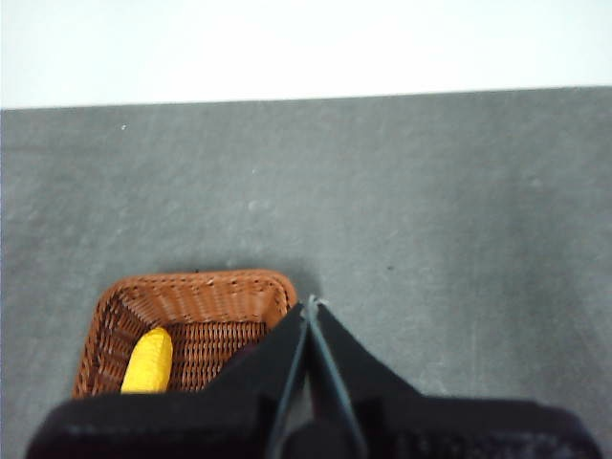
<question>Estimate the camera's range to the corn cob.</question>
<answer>39.7 centimeters</answer>
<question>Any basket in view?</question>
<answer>yes</answer>
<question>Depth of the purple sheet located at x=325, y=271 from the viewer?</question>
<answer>not in the image</answer>
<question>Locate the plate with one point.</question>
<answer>plate not visible</answer>
